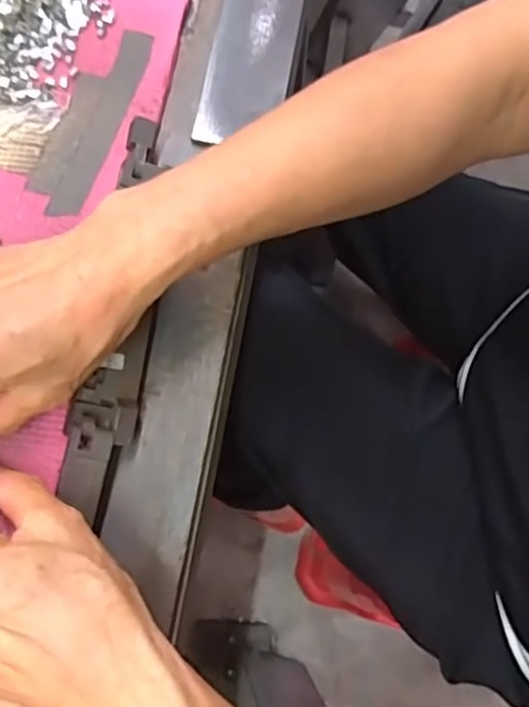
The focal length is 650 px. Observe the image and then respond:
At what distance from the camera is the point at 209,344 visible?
35.4 cm

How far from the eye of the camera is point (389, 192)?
1.059 ft

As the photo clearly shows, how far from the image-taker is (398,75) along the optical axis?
0.955 feet

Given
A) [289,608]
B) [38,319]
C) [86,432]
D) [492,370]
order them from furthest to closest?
[289,608], [492,370], [86,432], [38,319]

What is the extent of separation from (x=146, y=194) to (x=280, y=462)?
225mm

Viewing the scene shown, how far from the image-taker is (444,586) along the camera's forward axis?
0.43 m

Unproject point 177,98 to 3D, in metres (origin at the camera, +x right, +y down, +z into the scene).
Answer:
(-0.052, -0.152, 0.378)

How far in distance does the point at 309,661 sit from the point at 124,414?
773mm

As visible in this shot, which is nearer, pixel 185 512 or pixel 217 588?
pixel 185 512

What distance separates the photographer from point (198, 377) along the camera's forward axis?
349mm

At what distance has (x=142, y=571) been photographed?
1.098 ft

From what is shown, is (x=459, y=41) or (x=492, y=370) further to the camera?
(x=492, y=370)

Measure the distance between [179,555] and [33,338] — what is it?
0.13 metres

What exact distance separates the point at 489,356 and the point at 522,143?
0.573ft

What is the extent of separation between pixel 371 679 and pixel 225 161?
0.86m

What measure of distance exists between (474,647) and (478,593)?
3.5 centimetres

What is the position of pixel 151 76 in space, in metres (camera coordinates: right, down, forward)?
(-0.067, -0.163, 0.372)

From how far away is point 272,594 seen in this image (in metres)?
0.99

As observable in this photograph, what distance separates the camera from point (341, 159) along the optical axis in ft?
0.96

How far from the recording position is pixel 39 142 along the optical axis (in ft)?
1.19

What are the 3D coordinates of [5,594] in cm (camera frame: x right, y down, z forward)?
(-9.6, 8.8, 24.9)

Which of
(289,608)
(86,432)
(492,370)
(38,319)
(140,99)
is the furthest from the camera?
(289,608)

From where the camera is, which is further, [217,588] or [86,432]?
[217,588]
